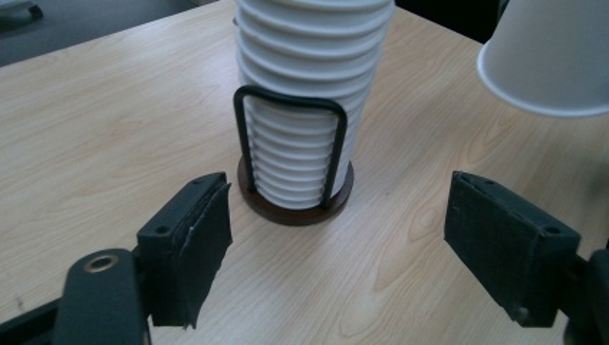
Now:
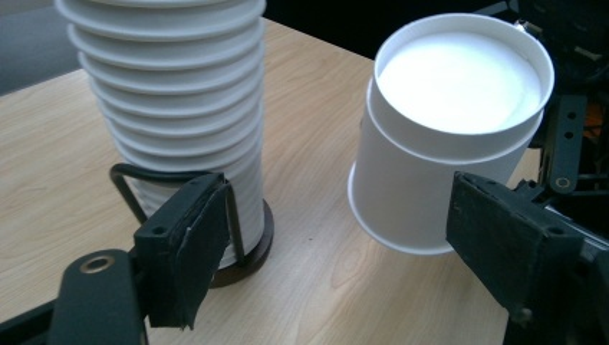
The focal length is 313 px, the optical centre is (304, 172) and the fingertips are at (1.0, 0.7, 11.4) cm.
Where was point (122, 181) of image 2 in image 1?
[241, 105]
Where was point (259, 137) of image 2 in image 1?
[372, 77]
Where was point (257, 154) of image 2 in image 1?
[366, 94]
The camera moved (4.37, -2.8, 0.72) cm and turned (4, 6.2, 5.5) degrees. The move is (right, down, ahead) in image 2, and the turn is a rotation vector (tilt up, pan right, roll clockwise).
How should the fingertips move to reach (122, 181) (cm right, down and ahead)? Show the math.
Match in image 1: (241, 105)
Lens distortion: small
With the camera's turn undone = (241, 105) rotated by (-4, -6.2, -5.5) degrees = (201, 134)
Disparity in x = 201 - 122 = 79 px
Pixels from centre = 201 - 304 = -103 px
Depth = (focal length · move right - pixels from centre · move ahead) / disparity = (313 · 4.37 - (-103) · 0.72) / 79 = (1367.81 - (-74.16)) / 79 = 1441.97 / 79 = 18.3 cm
Right of the camera = (x - centre x) · depth / focal length = (122 - 304) · 18.3 / 313 = -10.6 cm
Down from the camera = (y - centre y) · depth / focal length = (181 - 172) · 18.3 / 313 = 0.5 cm
From the fingertips = (right, down, depth) - fingertips = (-10.6, 0.5, 18.3) - (1.0, 0.7, 11.4) = (-11.6, -0.2, 6.9) cm
If I closed now, would that point be between the fingertips? no
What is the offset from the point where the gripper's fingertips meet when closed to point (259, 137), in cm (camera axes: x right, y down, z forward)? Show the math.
Match in image 1: (372, 77)
Lens distortion: small
With the camera's turn undone = (372, 77) rotated by (-4, -6.2, -5.5) degrees = (328, 97)
Disparity in x = 328 - 259 = 69 px
Pixels from centre = 328 - 304 = 24 px
Depth = (focal length · move right - pixels from centre · move ahead) / disparity = (313 · 4.37 - 24 · 0.72) / 69 = (1367.81 - 17.28) / 69 = 1350.53 / 69 = 19.6 cm
Right of the camera = (x - centre x) · depth / focal length = (259 - 304) · 19.6 / 313 = -2.8 cm
Down from the camera = (y - centre y) · depth / focal length = (137 - 172) · 19.6 / 313 = -2.2 cm
From the fingertips = (right, down, depth) - fingertips = (-2.8, -2.2, 19.6) - (1.0, 0.7, 11.4) = (-3.8, -2.9, 8.2) cm
If I closed now, would that point be between the fingertips? no
